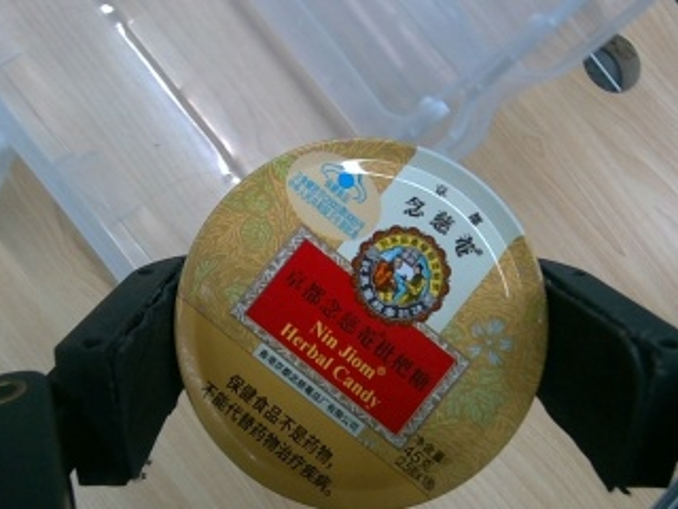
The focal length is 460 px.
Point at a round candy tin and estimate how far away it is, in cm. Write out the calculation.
Location: (361, 329)
Edge pixels: (179, 324), (545, 324)
Apparent size = 545 − 179 = 366 px
Physical size ≈ 6.4 cm
Distance from the camera = focal length × physical size / apparent size = 460 × 6.4 / 366 = 8.0 cm
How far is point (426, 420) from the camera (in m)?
0.08
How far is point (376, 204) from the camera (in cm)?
7.9
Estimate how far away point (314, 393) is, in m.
0.08
